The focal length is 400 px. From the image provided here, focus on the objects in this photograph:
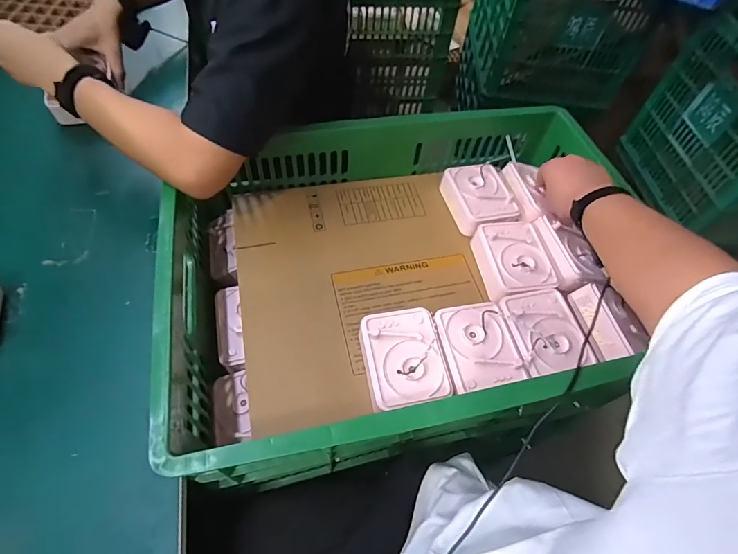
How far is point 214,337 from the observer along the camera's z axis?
566 mm

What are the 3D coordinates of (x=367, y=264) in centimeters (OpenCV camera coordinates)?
(-0.3, -1.9, 63.3)

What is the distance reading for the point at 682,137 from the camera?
3.653 feet

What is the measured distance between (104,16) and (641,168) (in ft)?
4.715

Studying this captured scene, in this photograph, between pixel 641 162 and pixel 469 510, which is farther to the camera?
pixel 641 162

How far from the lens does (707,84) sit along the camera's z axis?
3.407ft

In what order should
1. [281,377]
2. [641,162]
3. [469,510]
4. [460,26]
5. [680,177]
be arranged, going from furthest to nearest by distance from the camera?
[460,26] → [641,162] → [680,177] → [281,377] → [469,510]

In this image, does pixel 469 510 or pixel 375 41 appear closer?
pixel 469 510

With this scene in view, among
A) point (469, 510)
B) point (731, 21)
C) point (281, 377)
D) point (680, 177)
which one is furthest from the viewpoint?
point (680, 177)

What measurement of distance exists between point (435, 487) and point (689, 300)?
34.5 centimetres

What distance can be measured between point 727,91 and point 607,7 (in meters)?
0.429

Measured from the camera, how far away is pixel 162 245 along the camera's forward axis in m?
0.488

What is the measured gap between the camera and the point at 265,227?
0.656 meters

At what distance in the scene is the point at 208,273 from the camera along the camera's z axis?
0.637m

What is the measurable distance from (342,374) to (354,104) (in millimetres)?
887

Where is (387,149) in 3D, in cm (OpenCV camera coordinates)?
(3.1, -21.9, 69.2)

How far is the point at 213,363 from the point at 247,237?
0.202 metres

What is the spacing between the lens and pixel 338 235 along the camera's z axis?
25.73 inches

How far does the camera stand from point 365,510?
0.594 meters

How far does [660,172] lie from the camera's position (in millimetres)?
1198

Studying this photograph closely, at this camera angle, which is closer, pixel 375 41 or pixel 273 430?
pixel 273 430

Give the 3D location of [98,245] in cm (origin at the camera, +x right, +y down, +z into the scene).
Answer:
(-37.7, -4.4, 56.2)

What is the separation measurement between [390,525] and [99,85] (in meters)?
0.716
